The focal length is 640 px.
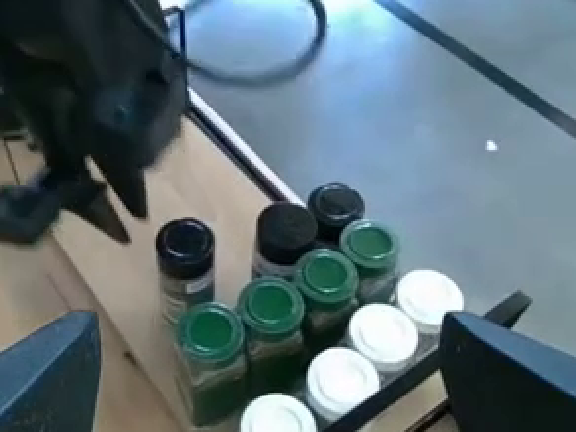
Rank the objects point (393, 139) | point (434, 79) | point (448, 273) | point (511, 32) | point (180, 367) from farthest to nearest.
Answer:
point (511, 32)
point (434, 79)
point (393, 139)
point (448, 273)
point (180, 367)

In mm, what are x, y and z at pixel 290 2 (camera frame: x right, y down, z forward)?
(2, -837, 2531)

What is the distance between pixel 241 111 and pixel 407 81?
0.58 m

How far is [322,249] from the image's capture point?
0.46m

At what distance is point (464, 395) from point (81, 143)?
1.121ft

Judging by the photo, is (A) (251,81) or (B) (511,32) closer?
(A) (251,81)

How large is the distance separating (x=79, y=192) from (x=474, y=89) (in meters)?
2.02

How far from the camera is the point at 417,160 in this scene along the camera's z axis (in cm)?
197.0

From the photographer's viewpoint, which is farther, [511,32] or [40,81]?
[511,32]

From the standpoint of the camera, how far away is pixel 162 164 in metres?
0.65

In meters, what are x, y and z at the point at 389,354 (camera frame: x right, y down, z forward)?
(0.063, 0.088, 0.415)

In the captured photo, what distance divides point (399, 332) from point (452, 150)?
1666mm

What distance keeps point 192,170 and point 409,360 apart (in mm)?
325

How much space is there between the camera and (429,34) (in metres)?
2.43

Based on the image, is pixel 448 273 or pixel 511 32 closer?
pixel 448 273

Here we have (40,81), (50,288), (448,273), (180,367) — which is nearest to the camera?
(40,81)

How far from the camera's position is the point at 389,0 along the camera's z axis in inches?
101.13

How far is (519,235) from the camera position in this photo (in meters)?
1.80

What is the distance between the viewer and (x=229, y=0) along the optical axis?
2.51m

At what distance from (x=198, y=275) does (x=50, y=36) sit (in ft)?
0.60

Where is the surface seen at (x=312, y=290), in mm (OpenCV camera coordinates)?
(15, 52, 442)

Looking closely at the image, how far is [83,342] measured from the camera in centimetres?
9.1

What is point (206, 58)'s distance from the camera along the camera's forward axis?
7.393 ft
